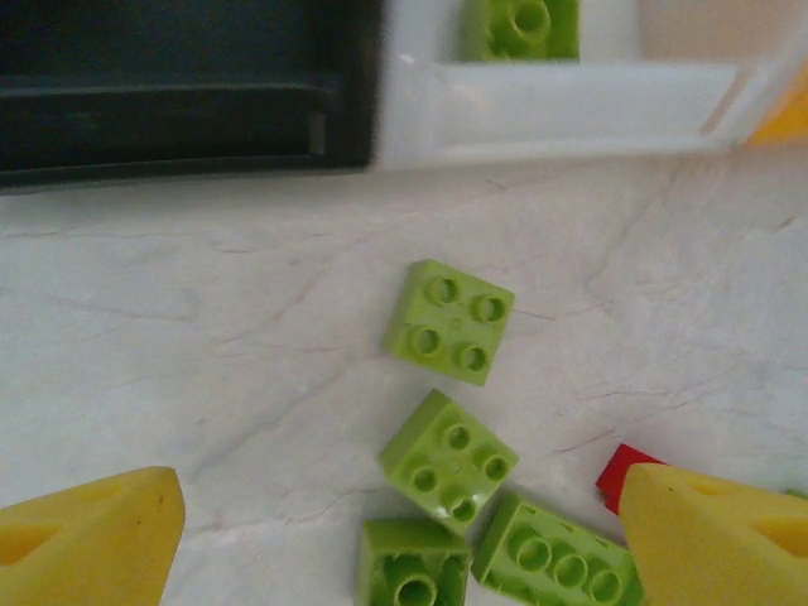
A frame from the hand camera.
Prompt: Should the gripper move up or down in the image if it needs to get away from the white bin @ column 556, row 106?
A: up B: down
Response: B

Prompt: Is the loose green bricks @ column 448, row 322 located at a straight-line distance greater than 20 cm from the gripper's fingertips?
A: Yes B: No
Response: B

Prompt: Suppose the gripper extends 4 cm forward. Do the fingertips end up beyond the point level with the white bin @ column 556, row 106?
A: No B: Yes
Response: A

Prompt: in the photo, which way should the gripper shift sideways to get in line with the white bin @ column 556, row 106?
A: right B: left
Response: A

